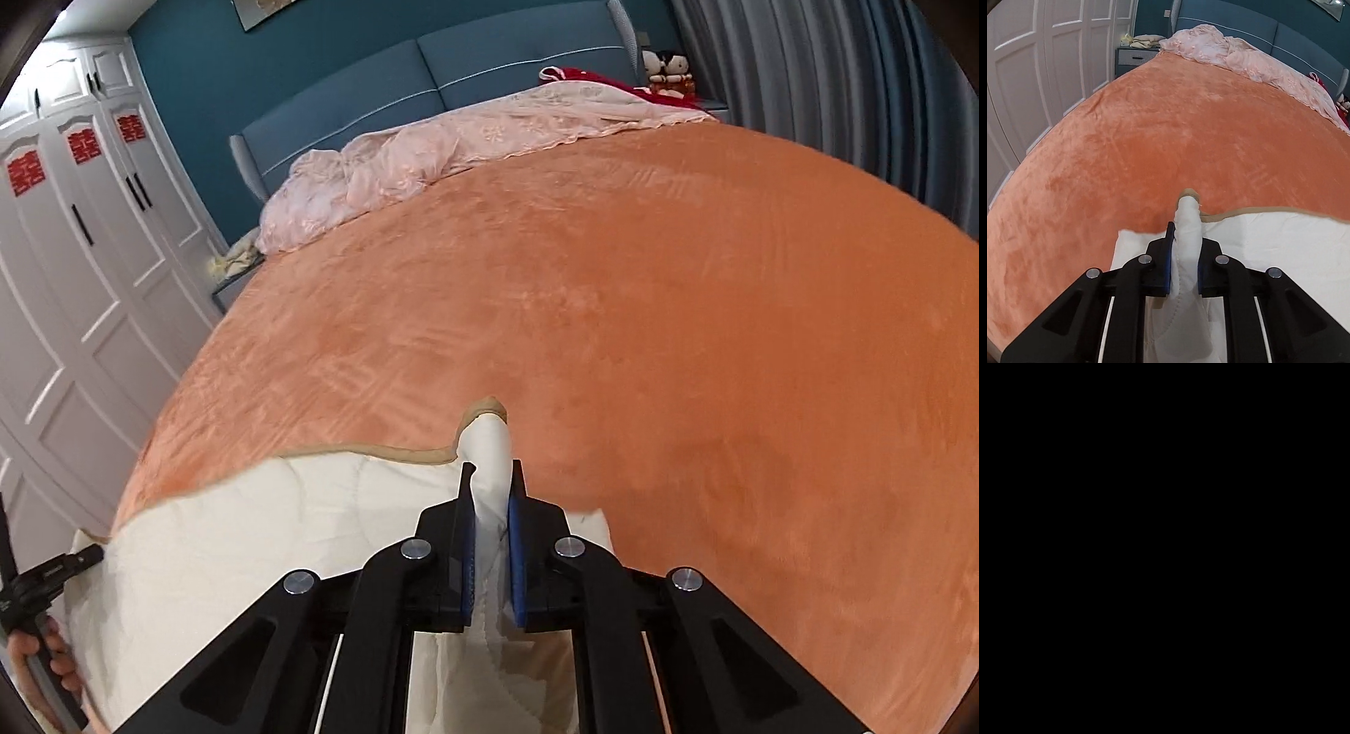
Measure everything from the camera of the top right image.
A straight line from the cream quilted garment located at (1281,251) to pixel (1218,105) would be forty-six centimetres long.
Of pixel (1175,149) and the cream quilted garment located at (1281,251), the one in front from the camera's view is the cream quilted garment located at (1281,251).
From the viewpoint of this photo, pixel (1214,141) is thirty-seven centimetres away.
Between pixel (1213,120) and pixel (1218,105), the lens is nearest to pixel (1213,120).
Between pixel (1252,215) and pixel (1330,171), the greater distance from the camera belongs to pixel (1330,171).
